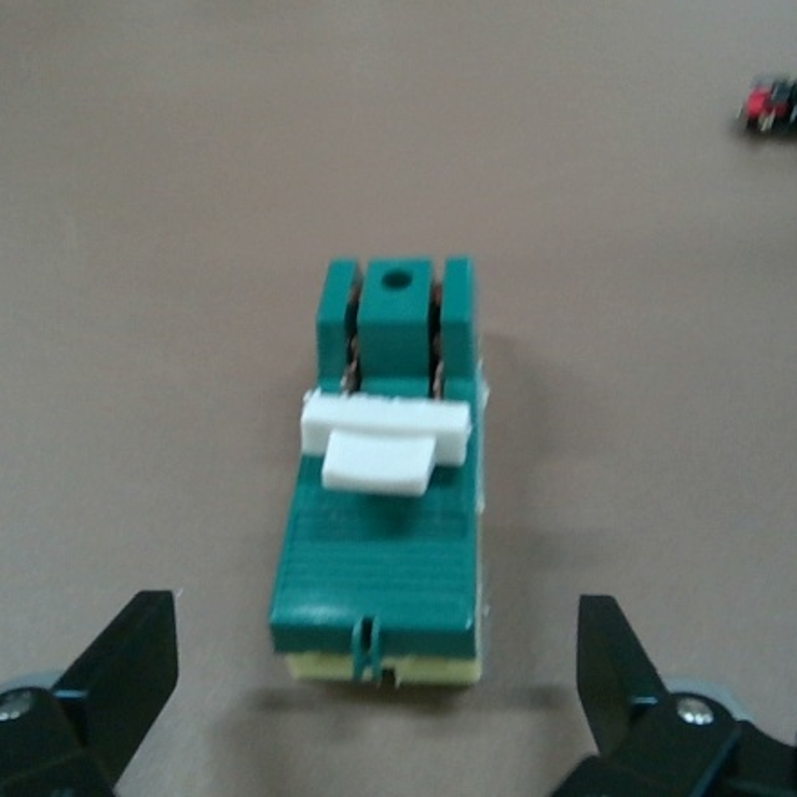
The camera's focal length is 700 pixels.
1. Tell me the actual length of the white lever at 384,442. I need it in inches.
Roughly 1.4 in.
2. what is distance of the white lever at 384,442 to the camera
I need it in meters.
Somewhere near 0.156 m.
